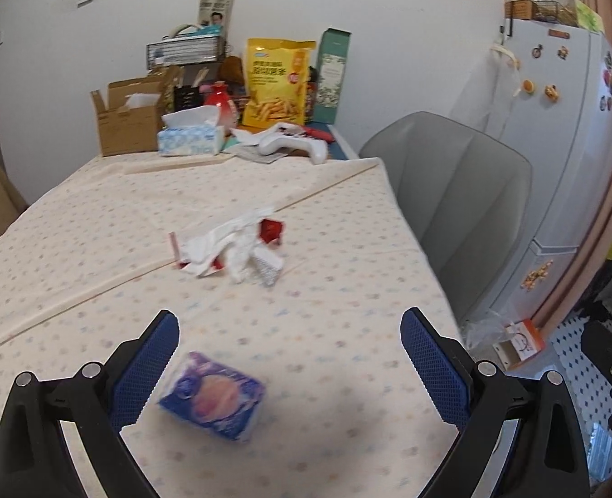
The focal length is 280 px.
> Tell me how far into the scene the spot at pixel (509, 268) sits, measured from the camera. (Unit: cm) Leave out the unit.
93.9
> How far does the cardboard box at (125, 120) lie from the point of view of this shot? (Unit: cm) Leave out the unit.
49.5
> The spot at pixel (187, 22) closer than 40 cm to the lens? Yes or no?
no
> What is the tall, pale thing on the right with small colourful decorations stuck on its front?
It looks like a refrigerator with magnets on it.
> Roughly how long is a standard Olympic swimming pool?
A standard Olympic swimming pool is 50 metres long.
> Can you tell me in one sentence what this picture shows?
A two-fingered gripper reaches over a table with a floral cloth that holds a small purple-blue packet, some crumpled white material and a cluster of household items at the far end, with a grey chair and a fridge to the right.
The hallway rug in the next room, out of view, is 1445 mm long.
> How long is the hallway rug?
The hallway rug is 1445 mm long.
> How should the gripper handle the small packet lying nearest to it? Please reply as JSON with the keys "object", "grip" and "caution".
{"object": "small purple-blue packet", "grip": "close the fingers gently on opposite edges", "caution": "avoid squeezing hard, as the packaging or its contents could be crushed"}
> What is the distance between the cardboard box at (125, 120) and the spot at pixel (203, 417), measured point to point? (Unit: cm) Leave out the unit.
63.3
